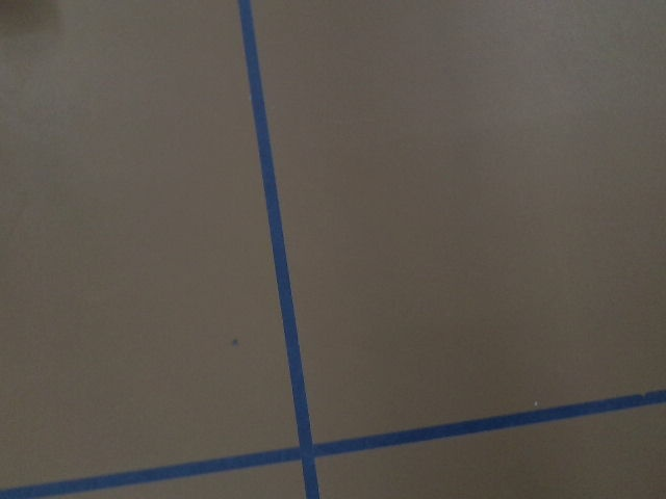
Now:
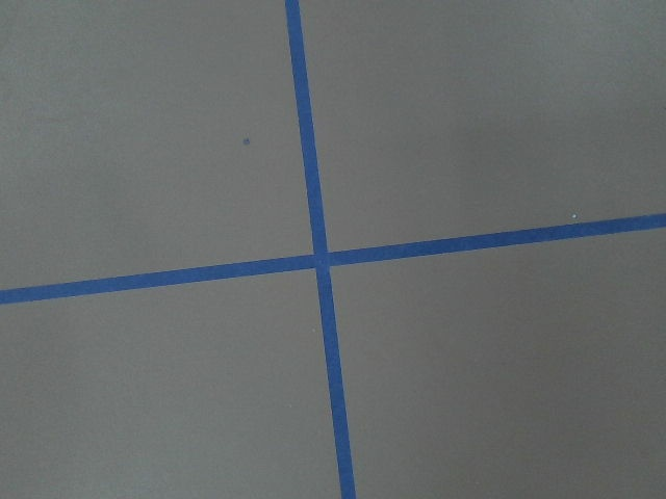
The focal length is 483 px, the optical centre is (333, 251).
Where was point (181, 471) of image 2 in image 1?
out of view
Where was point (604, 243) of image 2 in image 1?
[562, 427]
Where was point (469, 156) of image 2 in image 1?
[439, 350]
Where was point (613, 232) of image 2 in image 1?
[570, 416]
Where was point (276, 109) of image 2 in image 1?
[262, 311]
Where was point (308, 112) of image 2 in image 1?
[292, 313]
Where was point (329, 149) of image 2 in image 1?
[312, 346]
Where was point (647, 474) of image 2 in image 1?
out of view
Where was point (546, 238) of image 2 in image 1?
[511, 424]
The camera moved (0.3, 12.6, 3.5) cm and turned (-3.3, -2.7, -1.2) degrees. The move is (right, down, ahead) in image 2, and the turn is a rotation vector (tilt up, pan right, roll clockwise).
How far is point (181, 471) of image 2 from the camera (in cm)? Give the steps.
Same point in image 1: out of view, so can't triangulate
Depth ~ 34.3 cm
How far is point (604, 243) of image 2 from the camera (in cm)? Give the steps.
Same point in image 1: (562, 427)
Lens distortion: small
Without the rotation = (562, 427) rotated by (3.3, 2.7, 1.2) degrees = (582, 405)
Disparity in y = 405 - 243 = 162 px
Pixels from centre = 405 - 251 = 154 px
Depth = (focal length * move down - pixels from centre * move ahead) / disparity = (483 * 12.6 - 154 * 3.5) / 162 = (6085.8 - 539) / 162 = 5546.8 / 162 = 34.2 cm
